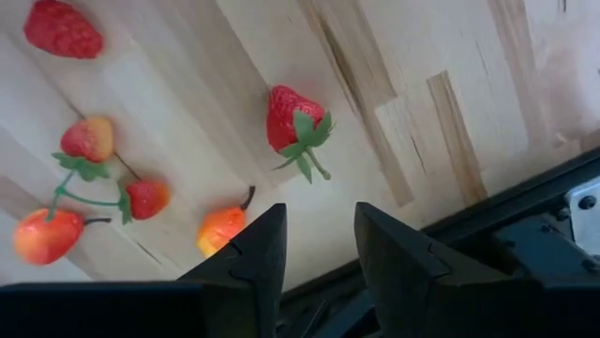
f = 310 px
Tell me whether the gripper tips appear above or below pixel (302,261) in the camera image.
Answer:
above
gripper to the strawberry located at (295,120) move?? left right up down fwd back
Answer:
1.1 cm to the left, 2.7 cm up, 4.1 cm forward
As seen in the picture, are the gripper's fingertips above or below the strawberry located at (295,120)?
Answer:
below
